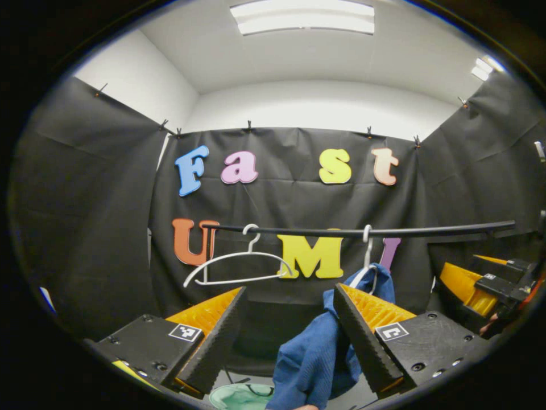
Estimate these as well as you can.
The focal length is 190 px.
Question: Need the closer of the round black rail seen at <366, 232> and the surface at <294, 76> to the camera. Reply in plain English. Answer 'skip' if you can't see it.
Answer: The round black rail seen at <366, 232>, it seems.

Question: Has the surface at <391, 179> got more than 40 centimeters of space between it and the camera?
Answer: Yep

